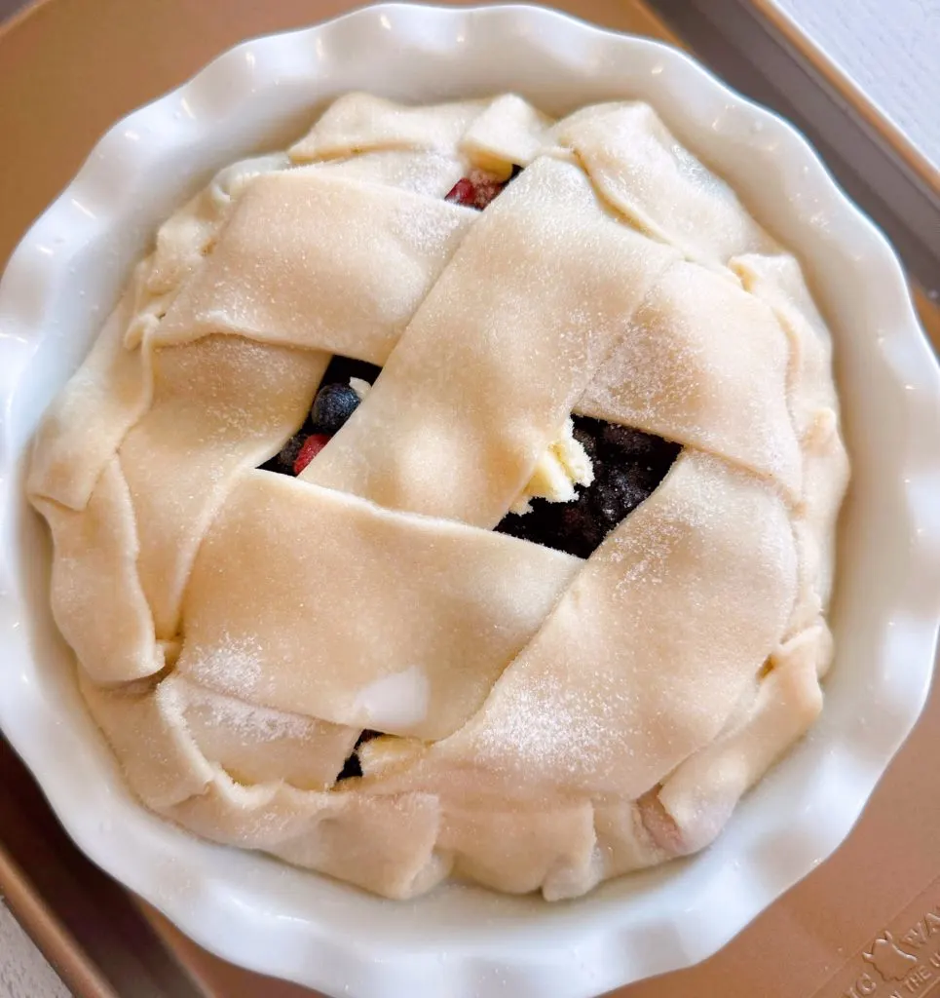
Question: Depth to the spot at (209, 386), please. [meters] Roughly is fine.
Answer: 0.40 m.

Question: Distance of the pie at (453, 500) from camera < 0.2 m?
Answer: No.

